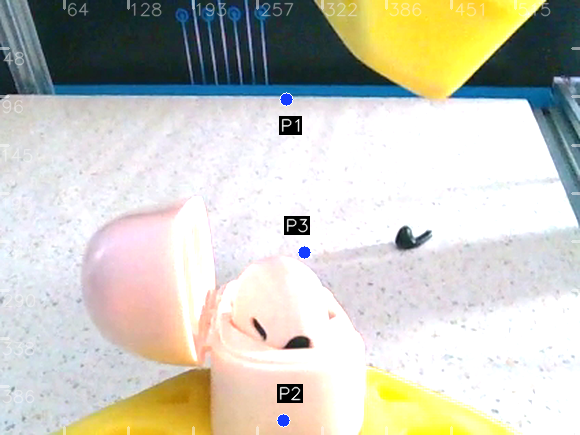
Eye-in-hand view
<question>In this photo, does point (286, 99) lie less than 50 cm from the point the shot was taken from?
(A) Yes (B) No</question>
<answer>(B) No</answer>
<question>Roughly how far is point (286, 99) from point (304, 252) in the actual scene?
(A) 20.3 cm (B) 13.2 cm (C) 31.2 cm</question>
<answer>(C) 31.2 cm</answer>
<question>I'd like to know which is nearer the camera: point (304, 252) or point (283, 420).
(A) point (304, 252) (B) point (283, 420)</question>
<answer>(B) point (283, 420)</answer>
